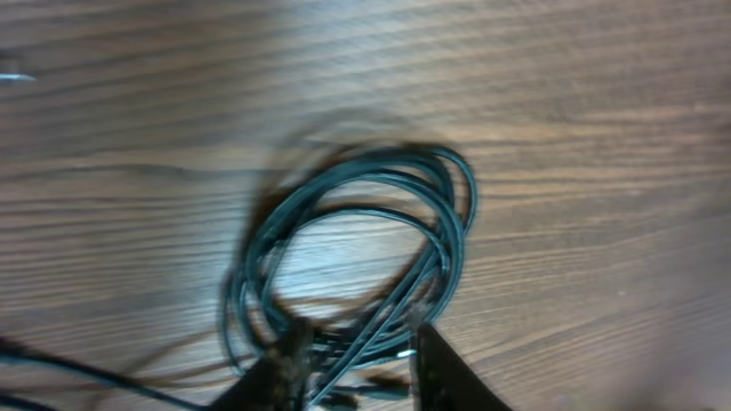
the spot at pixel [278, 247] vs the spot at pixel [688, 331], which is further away the spot at pixel [688, 331]
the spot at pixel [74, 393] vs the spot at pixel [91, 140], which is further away the spot at pixel [74, 393]
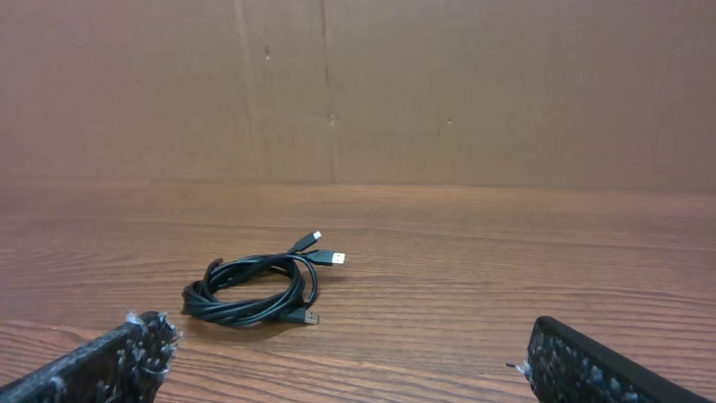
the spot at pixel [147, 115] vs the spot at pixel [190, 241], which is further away the spot at pixel [147, 115]
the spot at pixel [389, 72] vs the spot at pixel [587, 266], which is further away the spot at pixel [389, 72]
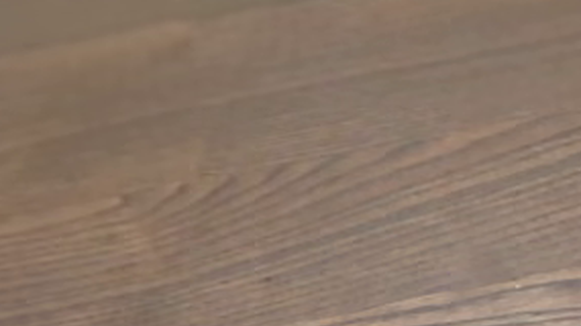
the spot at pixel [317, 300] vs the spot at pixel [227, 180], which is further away the spot at pixel [227, 180]
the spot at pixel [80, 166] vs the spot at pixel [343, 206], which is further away the spot at pixel [80, 166]
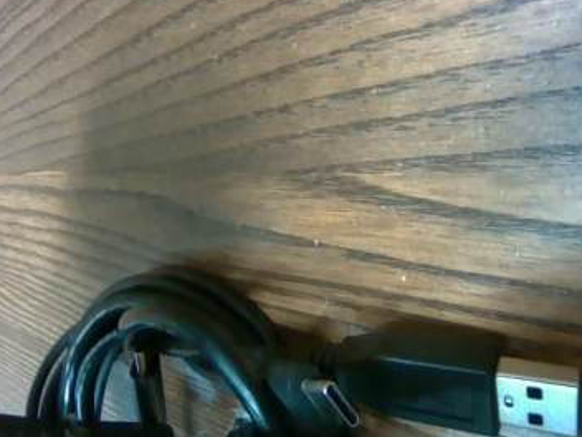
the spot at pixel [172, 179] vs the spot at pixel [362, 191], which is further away the spot at pixel [172, 179]
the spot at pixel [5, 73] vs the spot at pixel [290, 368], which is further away the spot at pixel [5, 73]
